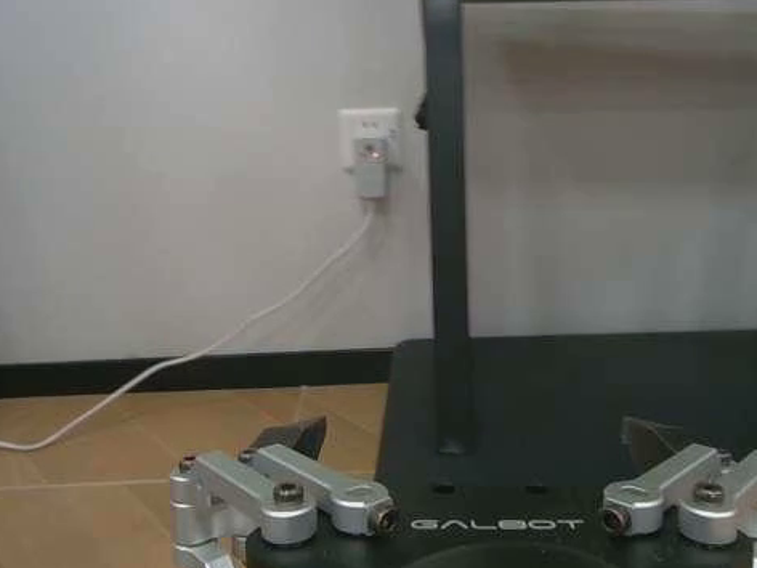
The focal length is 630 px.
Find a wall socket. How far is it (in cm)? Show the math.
Pixel: (358, 124)
Endpoints: (340, 140), (399, 138)
Apparent size = sqrt((399 - 340)**2 + (140 - 138)**2) = 59 px
Physical size ~ 8.5 cm
Depth = focal length * physical size / apparent size = 630 * 8.5 / 59 = 90.8 cm
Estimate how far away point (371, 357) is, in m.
1.027
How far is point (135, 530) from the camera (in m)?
0.735
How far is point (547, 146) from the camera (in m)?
0.924
